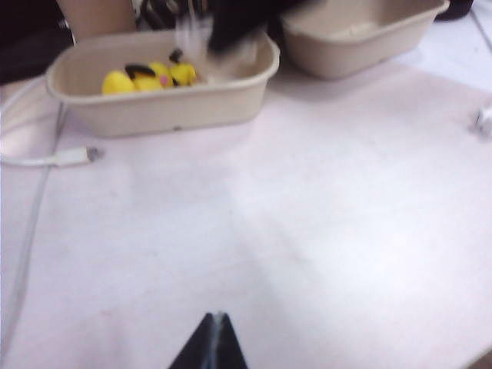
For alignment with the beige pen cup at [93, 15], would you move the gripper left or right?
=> Left, that's it.
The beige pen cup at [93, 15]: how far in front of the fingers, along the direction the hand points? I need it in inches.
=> I'd say 11 in.
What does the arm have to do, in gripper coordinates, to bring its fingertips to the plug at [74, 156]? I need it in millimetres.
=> The TCP reaches the plug at [74, 156] after a tool-frame translation of 131 mm to the left, 33 mm down and 183 mm forward.
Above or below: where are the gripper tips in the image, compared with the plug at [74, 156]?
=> In the image, the gripper tips are below the plug at [74, 156].
